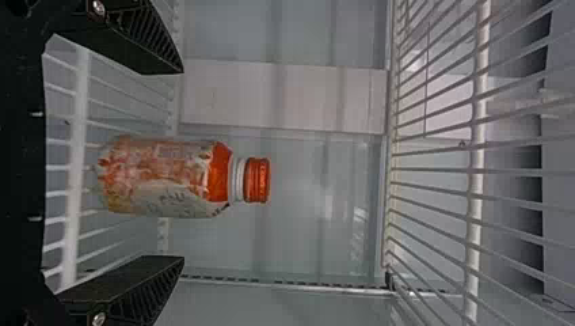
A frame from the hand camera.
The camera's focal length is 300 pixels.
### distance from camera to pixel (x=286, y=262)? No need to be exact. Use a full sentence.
The scene depth at pixel (x=286, y=262) is 16 inches.

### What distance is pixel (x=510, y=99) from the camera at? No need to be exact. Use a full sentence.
The z-distance from the camera to pixel (x=510, y=99) is 14 inches.

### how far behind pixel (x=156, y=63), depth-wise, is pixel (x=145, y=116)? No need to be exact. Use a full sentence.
The extra depth of pixel (x=145, y=116) over pixel (x=156, y=63) is 8 inches.

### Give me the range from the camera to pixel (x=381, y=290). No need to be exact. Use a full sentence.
The range from the camera to pixel (x=381, y=290) is 14 inches.

